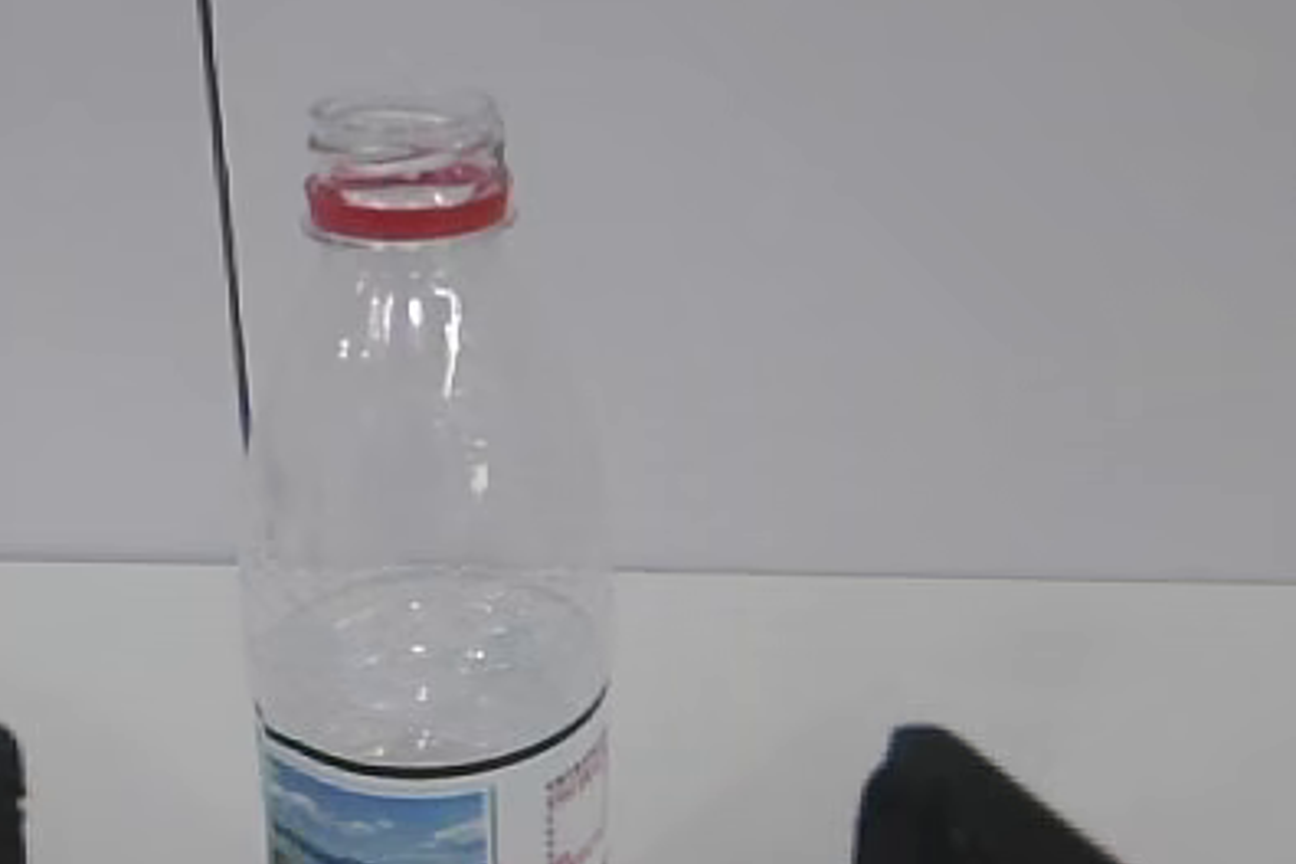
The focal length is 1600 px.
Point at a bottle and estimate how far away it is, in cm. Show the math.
Pixel: (423, 564)
Edges: (255, 706), (607, 681)
Size in pixels = √((607 − 255)² + (706 − 681)²) = 353 px
Actual size ≈ 5.8 cm
Depth = focal length × actual size / size in pixels = 1600 × 5.8 / 353 = 26.3 cm
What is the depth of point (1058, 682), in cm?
48.0
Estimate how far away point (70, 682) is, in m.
0.502
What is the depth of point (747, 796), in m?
0.439
